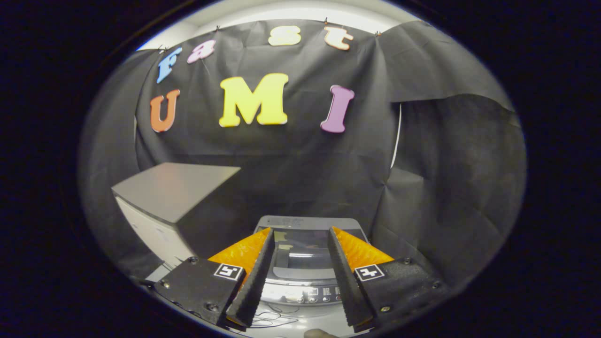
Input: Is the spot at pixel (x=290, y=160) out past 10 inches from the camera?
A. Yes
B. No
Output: A. Yes
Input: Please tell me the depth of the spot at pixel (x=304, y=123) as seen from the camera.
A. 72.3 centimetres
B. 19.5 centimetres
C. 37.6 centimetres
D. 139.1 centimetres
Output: A. 72.3 centimetres
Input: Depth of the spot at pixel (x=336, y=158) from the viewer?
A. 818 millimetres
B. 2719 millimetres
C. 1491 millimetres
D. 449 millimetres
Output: A. 818 millimetres
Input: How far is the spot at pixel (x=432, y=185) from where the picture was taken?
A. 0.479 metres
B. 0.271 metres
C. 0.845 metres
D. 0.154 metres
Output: A. 0.479 metres
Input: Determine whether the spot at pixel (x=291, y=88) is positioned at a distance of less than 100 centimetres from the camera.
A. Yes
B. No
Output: A. Yes
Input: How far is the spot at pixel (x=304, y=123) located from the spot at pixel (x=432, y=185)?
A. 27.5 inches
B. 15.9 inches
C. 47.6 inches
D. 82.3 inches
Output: A. 27.5 inches
